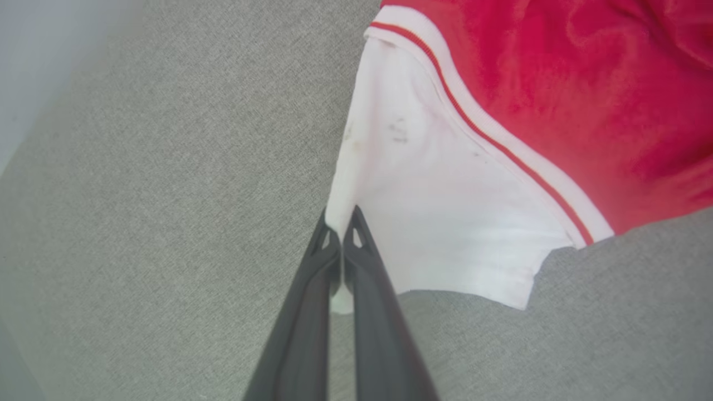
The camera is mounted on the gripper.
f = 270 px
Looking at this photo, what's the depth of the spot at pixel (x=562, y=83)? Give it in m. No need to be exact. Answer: Estimated at 0.14 metres.
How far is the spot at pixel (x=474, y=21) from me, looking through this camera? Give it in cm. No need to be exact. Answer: I'd say 14 centimetres.
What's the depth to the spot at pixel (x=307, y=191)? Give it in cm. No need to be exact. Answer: About 16 centimetres.
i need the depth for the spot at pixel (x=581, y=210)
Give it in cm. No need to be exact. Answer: It's roughly 13 centimetres from the lens.
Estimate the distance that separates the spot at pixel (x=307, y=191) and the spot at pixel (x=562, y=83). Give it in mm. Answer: Somewhere around 149 millimetres.
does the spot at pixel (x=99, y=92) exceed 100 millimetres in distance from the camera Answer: yes
